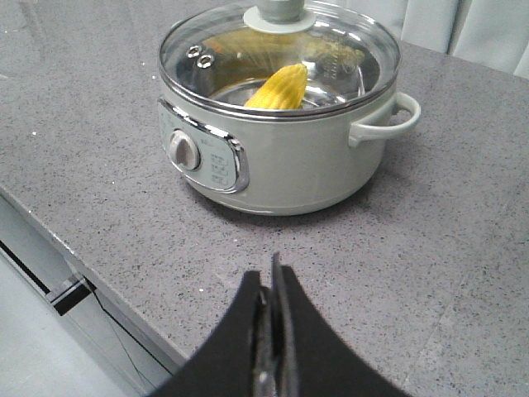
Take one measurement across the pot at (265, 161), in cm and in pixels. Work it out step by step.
Actual size ~ 23.9 cm
Edge pixels: (159, 109), (419, 106)
Size in the image = sqrt((419 - 159)**2 + (109 - 106)**2) = 260 px
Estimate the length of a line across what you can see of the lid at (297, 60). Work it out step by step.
Actual size ~ 23.0 cm
Edge pixels: (159, 60), (398, 60)
Size in the image = 398 - 159 = 239 px
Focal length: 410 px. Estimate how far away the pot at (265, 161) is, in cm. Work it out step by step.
Distance = focal length * actual size / size in the image = 410 * 23.9 / 260 = 37.7 cm
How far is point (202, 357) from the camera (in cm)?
7.3
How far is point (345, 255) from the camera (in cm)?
39.7
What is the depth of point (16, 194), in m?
0.46
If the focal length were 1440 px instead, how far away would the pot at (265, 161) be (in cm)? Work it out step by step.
Distance = focal length * actual size / size in the image = 1440 * 23.9 / 260 = 132.4 cm
